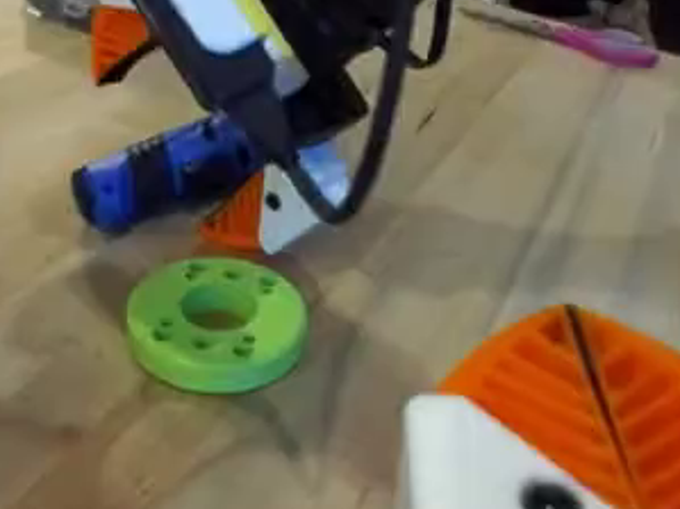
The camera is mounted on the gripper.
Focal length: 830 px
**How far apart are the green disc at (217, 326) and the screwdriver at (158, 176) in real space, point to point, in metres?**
0.112m

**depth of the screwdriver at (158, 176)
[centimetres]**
48.9cm

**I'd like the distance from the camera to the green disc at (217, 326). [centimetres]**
42.5cm

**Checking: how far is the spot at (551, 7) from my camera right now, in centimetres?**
142.2cm

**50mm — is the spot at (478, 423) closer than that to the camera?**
nope

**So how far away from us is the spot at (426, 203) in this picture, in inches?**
22.2in

